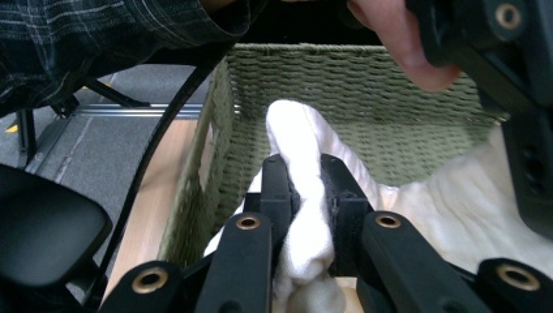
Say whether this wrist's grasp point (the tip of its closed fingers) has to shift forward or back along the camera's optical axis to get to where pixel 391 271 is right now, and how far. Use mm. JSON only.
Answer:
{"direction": "back", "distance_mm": 57}

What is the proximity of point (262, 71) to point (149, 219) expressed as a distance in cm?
22.0

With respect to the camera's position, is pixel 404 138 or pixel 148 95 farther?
pixel 148 95

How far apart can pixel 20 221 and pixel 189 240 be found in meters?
0.201

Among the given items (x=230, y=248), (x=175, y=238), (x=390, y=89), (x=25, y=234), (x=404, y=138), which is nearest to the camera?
(x=230, y=248)

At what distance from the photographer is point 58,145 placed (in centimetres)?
123.1

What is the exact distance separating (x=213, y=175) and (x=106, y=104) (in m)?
1.362

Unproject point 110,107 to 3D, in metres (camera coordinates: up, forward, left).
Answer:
(0.243, 1.371, 0.804)

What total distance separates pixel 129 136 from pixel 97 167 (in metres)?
0.190

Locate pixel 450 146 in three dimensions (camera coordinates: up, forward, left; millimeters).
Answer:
(14, 383, -239)

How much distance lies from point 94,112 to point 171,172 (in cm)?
126.5

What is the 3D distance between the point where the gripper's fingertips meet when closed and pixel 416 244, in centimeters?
5.6

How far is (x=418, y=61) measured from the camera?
0.320ft

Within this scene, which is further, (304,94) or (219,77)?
(304,94)

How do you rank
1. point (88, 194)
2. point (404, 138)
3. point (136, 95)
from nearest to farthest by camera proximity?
point (404, 138) → point (88, 194) → point (136, 95)

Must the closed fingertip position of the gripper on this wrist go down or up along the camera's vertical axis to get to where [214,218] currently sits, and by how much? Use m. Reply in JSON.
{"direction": "down", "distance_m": 0.058}

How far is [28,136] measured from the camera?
1155 mm

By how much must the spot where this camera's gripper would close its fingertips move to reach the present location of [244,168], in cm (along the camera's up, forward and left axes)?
(-0.6, 24.7, 4.8)

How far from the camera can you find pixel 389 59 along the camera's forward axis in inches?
13.16

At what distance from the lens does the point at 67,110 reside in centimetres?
132.7

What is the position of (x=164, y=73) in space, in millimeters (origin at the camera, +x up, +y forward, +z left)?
(457, 1539, 601)

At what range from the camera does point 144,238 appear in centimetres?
30.3

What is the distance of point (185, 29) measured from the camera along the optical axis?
181mm

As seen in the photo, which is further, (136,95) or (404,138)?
(136,95)

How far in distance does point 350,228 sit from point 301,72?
30.3cm

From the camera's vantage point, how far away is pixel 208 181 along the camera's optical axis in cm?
27.5

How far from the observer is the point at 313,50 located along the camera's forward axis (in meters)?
0.331
